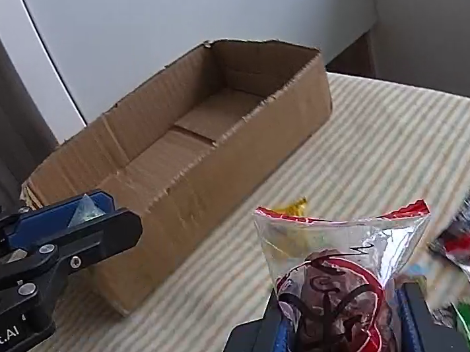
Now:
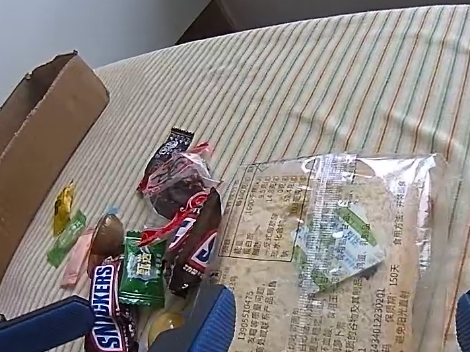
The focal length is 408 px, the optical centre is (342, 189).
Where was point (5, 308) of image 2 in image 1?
[170, 329]
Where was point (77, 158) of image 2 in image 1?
[296, 171]
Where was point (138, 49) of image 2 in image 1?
hidden
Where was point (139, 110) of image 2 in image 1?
[394, 148]
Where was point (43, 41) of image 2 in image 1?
[216, 11]
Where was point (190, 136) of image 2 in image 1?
out of view
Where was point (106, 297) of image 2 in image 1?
out of view
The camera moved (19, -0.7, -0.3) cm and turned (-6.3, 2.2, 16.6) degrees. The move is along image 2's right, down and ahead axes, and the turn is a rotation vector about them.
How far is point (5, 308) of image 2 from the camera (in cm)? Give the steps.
Match in image 1: (170, 329)
Lens distortion: too large to triangulate
Estimated depth ≈ 24.3 cm
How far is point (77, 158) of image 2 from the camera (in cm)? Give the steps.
Match in image 1: (296, 171)
Lens distortion: too large to triangulate
Estimated depth ≈ 32.0 cm
